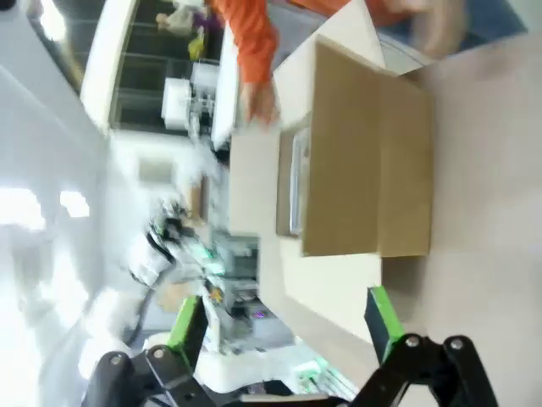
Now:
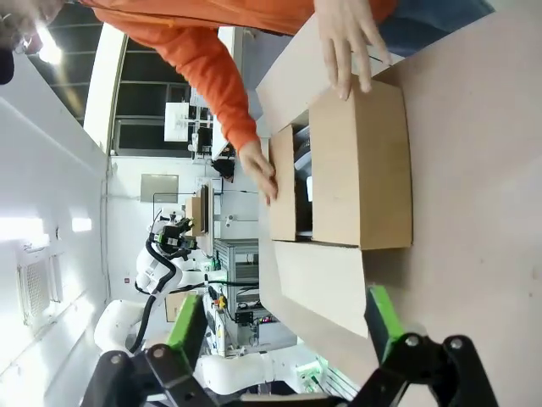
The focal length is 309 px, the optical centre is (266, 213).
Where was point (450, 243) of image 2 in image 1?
[466, 254]
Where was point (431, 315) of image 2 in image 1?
[440, 325]
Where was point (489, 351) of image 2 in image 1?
[498, 365]
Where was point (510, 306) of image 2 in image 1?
[523, 322]
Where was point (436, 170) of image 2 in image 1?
[456, 178]
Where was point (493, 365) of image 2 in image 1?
[500, 379]
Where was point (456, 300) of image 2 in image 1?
[468, 312]
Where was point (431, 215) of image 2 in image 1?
[447, 223]
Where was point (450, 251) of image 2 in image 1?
[466, 262]
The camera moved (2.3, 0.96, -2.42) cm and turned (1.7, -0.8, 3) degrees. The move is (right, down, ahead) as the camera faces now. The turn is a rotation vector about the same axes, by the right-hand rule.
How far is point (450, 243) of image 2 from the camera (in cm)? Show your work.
In image 1: (466, 254)
Lens distortion: too large to triangulate
Depth by eye ≈ 36.7 cm
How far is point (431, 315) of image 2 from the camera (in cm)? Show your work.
In image 1: (440, 325)
Lens distortion: too large to triangulate
Depth by eye ≈ 39.6 cm
